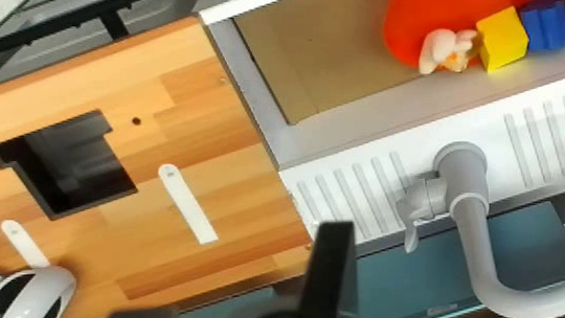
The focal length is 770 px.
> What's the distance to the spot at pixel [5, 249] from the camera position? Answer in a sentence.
The estimated depth of the spot at pixel [5, 249] from the camera is 82.2 centimetres.
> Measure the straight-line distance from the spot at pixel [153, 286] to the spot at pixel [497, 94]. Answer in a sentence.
The segment joining the spot at pixel [153, 286] and the spot at pixel [497, 94] has a length of 40.2 centimetres.
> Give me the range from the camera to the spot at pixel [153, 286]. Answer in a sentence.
Seen from the camera, the spot at pixel [153, 286] lies at a depth of 82.8 centimetres.
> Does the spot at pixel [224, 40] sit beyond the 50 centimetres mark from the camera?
yes
